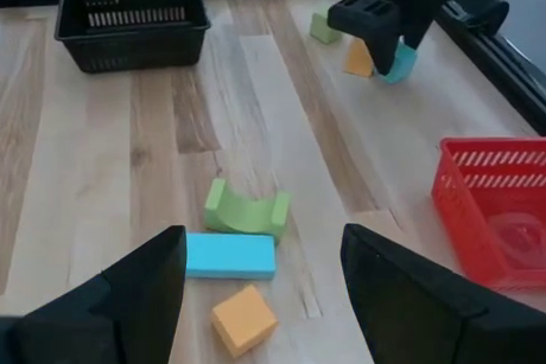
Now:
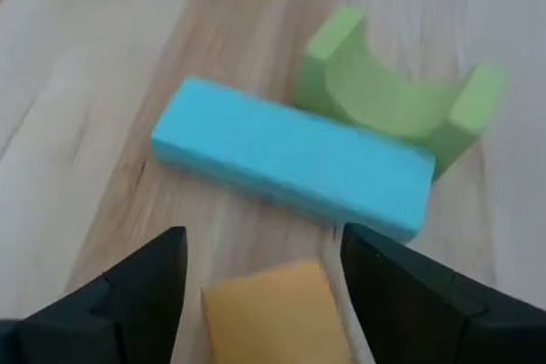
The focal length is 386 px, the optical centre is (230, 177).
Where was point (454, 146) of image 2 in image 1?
[278, 231]
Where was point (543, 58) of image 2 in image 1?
[310, 169]
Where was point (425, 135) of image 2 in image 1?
[266, 229]
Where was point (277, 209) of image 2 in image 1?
[215, 281]
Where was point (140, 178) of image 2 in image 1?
hidden
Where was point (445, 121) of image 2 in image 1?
[270, 223]
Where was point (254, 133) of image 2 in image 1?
[195, 250]
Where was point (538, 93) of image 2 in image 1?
[311, 188]
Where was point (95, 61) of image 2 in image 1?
[95, 233]
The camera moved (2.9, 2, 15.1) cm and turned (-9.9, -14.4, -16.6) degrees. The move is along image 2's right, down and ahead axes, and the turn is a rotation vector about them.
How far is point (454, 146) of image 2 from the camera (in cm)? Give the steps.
In image 1: (278, 231)
Lens distortion: small
Without the rotation = (278, 231) rotated by (9.9, 14.4, 16.6) degrees = (370, 192)
Disparity in x = 370 - 454 = -84 px
Pixels from centre = 370 - 230 = 140 px
Depth = (focal length * move right - pixels from centre * move ahead) / disparity = (386 * 2.9 - 140 * 15.1) / (-84) = (1119.4 - 2114) / (-84) = -994.6 / (-84) = 11.8 cm
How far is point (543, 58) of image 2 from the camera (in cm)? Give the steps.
In image 1: (310, 169)
Lens distortion: small
Without the rotation = (310, 169) rotated by (9.9, 14.4, 16.6) degrees = (429, 139)
Disparity in x = 429 - 543 = -114 px
Pixels from centre = 429 - 230 = 199 px
Depth = (focal length * move right - pixels from centre * move ahead) / disparity = (386 * 2.9 - 199 * 15.1) / (-114) = (1119.4 - 3004.9) / (-114) = -1885.5 / (-114) = 16.5 cm
